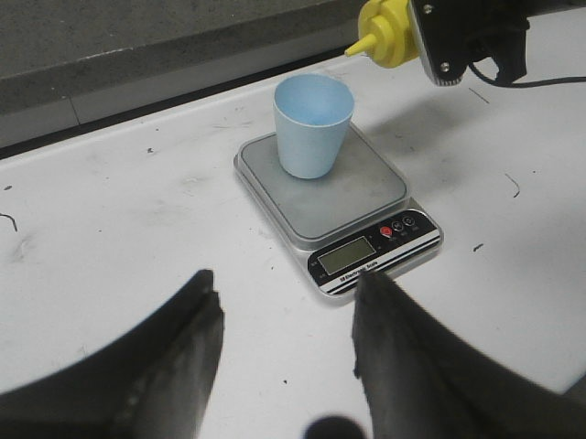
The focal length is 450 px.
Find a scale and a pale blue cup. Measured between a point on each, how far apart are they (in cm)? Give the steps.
Scale: at (349, 221), depth ≈ 42.7 cm
Pale blue cup: at (312, 104), depth ≈ 44.1 cm
Difference across the image ≈ 11.9 cm
Depth difference = 44.1 - 42.7 = 1.4 cm
Straight-line distance = sqrt(difference across the image^2 + depth difference^2) = sqrt(11.9^2 + 1.4^2) = 12.0 cm
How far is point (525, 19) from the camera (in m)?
0.360
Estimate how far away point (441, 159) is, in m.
0.540
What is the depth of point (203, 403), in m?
0.103
